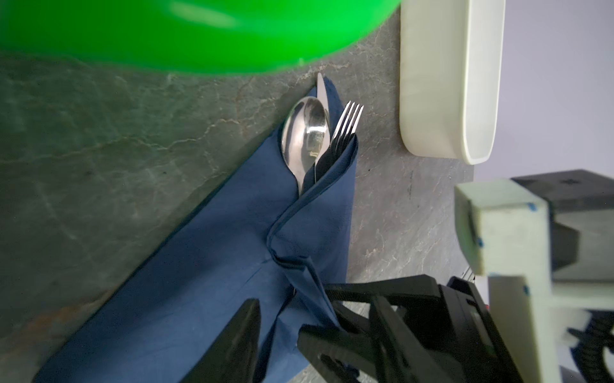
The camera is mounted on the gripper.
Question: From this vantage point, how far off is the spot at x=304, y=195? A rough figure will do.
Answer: 149 millimetres.

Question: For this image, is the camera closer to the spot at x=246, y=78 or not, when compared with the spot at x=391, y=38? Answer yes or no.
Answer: Yes.

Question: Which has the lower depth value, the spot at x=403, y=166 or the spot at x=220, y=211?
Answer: The spot at x=220, y=211.

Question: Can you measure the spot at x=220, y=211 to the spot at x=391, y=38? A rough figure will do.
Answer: 226 millimetres.

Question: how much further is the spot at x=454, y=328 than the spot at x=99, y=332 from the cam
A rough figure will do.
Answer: 25 millimetres.

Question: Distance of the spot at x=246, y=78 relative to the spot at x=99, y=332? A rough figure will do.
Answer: 127 millimetres.

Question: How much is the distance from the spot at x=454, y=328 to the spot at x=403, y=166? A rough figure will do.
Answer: 179 millimetres.

